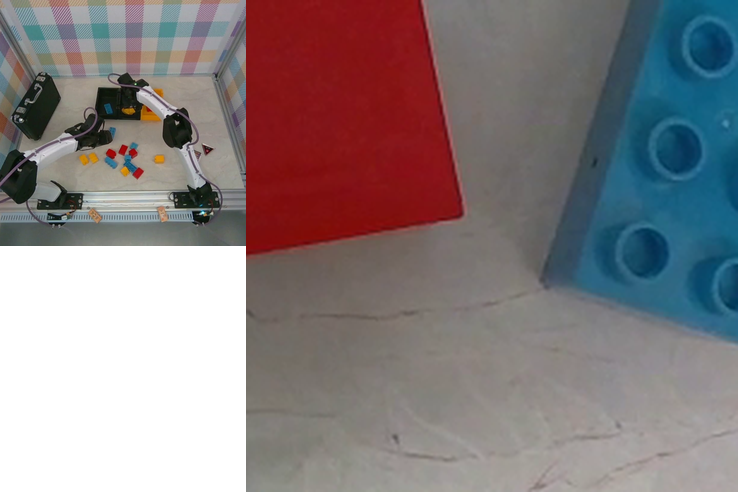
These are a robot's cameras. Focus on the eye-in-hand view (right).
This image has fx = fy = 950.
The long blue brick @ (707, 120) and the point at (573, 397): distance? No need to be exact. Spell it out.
Fifty-one millimetres
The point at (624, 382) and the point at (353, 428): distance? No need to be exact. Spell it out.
Forty-five millimetres
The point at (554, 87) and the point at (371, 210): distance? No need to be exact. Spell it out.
Fifty millimetres
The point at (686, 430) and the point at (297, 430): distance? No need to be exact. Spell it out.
Sixty-four millimetres
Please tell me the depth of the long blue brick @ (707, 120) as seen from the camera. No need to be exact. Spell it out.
One hundred forty-three millimetres
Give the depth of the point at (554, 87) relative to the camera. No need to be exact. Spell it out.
One hundred fifty-eight millimetres
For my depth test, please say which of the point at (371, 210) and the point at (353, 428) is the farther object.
The point at (353, 428)
